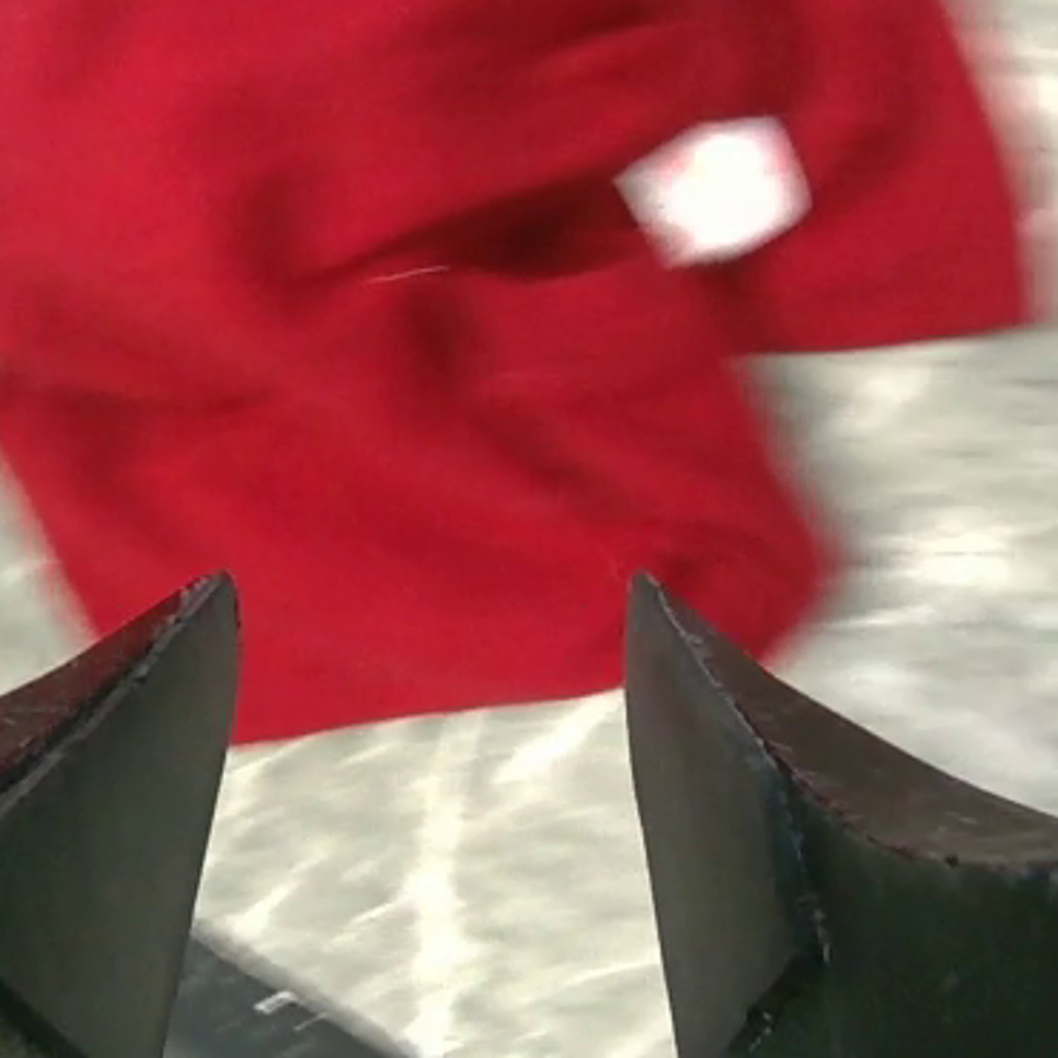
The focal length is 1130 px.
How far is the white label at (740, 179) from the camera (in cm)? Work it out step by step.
Actual size ≈ 3.4 cm
Edge pixels: (647, 227), (792, 154)
Size in pixels = sqrt((792 - 647)^2 + (227 - 154)^2) = 162 px
Depth = focal length * actual size / size in pixels = 1130 * 3.4 / 162 = 23.7 cm
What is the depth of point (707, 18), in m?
0.23
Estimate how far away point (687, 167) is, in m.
0.24
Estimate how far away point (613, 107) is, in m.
0.23
